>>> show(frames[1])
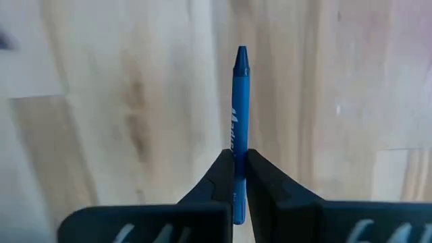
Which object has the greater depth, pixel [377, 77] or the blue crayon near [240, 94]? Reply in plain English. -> Of the two, pixel [377, 77] and the blue crayon near [240, 94], the farther is pixel [377, 77].
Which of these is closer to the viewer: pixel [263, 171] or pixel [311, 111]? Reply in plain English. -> Of pixel [263, 171] and pixel [311, 111], the lower depth value goes to pixel [263, 171].
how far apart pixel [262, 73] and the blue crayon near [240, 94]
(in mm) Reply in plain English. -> Measured in 3D, the distance from pixel [262, 73] to the blue crayon near [240, 94] is 35 mm.
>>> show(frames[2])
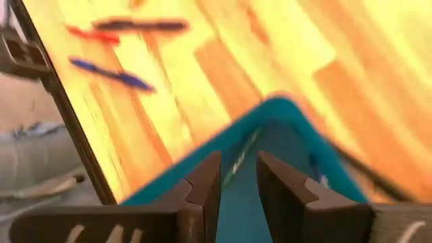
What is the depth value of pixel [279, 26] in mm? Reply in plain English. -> From the viewpoint of this photo, pixel [279, 26] is 248 mm away.
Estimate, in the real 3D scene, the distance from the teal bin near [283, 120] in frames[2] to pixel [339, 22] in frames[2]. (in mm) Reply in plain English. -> Measured in 3D, the distance from the teal bin near [283, 120] in frames[2] to pixel [339, 22] in frames[2] is 123 mm.
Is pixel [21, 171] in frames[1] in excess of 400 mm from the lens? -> no
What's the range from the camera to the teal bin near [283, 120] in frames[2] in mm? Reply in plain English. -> From where the picture was taken, the teal bin near [283, 120] in frames[2] is about 240 mm away.
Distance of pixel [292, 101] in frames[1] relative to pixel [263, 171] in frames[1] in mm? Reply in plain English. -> A straight line from pixel [263, 171] in frames[1] to pixel [292, 101] in frames[1] would be 58 mm long.
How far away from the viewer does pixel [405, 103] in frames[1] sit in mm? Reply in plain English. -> The distance between the lens and pixel [405, 103] in frames[1] is 119 mm.
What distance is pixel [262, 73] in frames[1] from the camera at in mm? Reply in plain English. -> Looking through the camera, pixel [262, 73] in frames[1] is about 121 mm away.
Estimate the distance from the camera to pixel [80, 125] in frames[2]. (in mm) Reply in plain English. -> The camera's distance to pixel [80, 125] in frames[2] comes out to 300 mm.
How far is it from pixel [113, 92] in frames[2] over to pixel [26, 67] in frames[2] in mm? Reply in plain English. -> Measured in 3D, the distance from pixel [113, 92] in frames[2] to pixel [26, 67] in frames[2] is 109 mm.
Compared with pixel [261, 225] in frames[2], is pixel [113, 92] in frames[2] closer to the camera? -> no
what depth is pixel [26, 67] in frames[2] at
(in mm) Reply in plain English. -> From the lens, pixel [26, 67] in frames[2] is about 274 mm away.
